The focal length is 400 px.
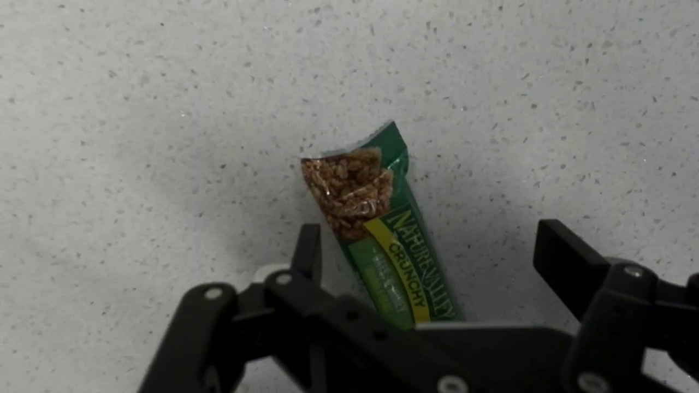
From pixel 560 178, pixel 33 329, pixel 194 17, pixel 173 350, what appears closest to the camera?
pixel 173 350

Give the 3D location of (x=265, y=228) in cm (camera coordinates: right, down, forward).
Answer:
(-4.6, 1.9, 20.8)

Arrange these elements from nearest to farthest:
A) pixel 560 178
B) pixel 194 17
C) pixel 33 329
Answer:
pixel 194 17, pixel 560 178, pixel 33 329

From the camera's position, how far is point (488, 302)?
22.0 centimetres

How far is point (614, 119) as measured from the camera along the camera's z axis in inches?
7.57

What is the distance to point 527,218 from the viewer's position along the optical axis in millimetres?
207

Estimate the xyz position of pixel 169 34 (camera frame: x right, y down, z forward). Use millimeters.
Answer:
(-84, -72, 181)

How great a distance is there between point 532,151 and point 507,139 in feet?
0.05

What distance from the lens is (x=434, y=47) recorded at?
0.18 m

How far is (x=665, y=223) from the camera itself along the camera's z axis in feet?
0.68

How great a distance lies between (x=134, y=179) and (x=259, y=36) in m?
0.10

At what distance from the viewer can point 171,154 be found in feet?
0.65

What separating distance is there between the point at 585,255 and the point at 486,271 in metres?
0.09

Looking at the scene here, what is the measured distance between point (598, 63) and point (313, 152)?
0.14m

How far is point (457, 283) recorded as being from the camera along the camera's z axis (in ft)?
0.71

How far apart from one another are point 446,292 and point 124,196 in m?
0.17

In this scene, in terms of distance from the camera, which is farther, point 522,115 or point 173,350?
point 522,115

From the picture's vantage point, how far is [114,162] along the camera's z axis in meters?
0.20

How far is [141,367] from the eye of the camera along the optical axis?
0.23 metres

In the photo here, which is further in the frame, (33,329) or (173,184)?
(33,329)

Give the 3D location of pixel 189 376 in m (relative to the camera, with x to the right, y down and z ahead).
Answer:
(-0.032, 0.036, 0.078)

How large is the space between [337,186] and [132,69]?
0.362 ft
